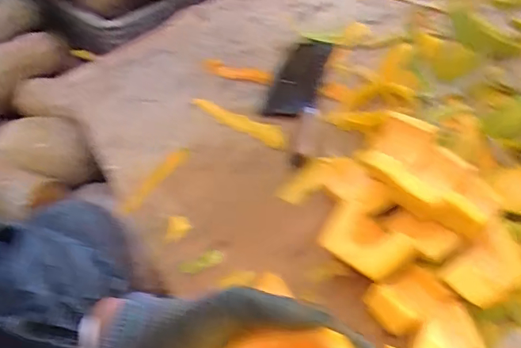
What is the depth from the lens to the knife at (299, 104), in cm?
65.2
